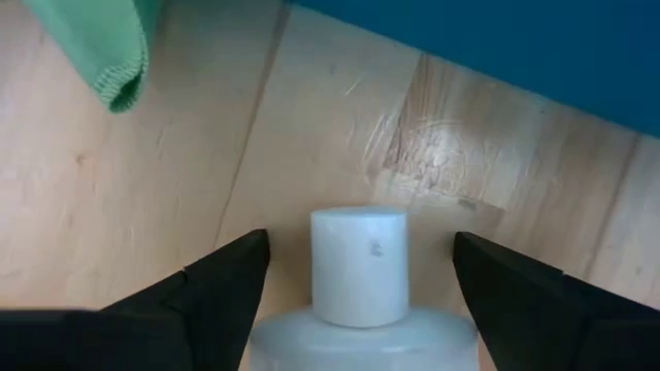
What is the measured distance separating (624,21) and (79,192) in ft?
0.576

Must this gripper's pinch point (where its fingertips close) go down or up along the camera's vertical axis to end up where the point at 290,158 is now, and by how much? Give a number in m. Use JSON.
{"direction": "up", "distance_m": 0.028}

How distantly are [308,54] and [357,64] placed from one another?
0.016 m

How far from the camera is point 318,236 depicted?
89 millimetres

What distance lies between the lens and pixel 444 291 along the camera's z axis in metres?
0.111

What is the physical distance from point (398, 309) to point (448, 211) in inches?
1.54

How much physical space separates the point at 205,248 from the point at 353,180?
5.3 centimetres

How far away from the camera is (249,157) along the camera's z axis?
4.23 inches

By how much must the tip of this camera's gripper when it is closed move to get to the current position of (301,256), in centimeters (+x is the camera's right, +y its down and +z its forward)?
(-2.0, 0.4, 0.1)

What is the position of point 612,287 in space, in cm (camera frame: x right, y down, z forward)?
(9.5, 3.4, 11.2)

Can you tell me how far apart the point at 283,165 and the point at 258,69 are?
3.1 centimetres

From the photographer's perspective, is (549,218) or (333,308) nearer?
(333,308)

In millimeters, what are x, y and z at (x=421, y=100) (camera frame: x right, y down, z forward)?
(29, -27, 107)

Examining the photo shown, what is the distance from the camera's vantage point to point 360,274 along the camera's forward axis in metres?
0.083

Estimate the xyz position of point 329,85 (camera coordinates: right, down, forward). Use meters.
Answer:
(0.000, -0.032, 0.106)

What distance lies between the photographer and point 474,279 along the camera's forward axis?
0.092 metres

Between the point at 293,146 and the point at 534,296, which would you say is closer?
the point at 534,296

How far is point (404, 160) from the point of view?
0.108 m

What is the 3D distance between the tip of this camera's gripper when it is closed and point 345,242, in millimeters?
26

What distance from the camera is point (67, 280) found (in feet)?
0.357

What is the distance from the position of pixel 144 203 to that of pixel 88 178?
20 mm

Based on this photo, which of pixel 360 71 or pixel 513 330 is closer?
pixel 513 330

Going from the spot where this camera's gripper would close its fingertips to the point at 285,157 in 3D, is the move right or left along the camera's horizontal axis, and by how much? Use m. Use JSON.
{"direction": "left", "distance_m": 0.025}

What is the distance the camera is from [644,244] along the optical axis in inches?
4.37

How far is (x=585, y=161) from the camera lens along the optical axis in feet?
0.358
